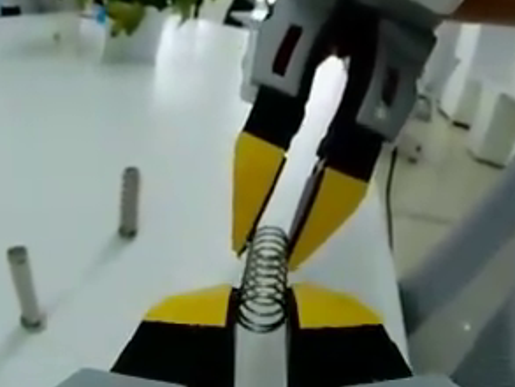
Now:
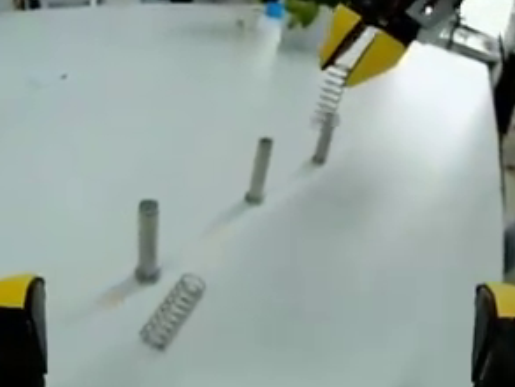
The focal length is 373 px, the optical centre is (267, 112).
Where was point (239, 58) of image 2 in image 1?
[51, 82]
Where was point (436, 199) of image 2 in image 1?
hidden
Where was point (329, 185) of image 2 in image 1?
[143, 276]
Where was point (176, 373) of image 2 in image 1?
out of view
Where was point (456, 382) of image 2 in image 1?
out of view
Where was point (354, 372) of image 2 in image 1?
out of view
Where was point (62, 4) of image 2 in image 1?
out of view
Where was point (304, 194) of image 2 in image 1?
[107, 299]
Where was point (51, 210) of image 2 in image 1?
out of view
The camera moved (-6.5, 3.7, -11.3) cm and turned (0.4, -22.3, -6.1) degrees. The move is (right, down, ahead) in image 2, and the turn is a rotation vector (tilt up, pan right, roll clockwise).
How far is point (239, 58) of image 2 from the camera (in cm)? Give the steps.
In image 1: (51, 82)
Lens distortion: too large to triangulate
Depth by eye ≈ 76.8 cm
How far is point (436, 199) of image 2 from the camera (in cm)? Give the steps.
In image 1: hidden, so can't triangulate
Depth by eye ≈ 36.6 cm
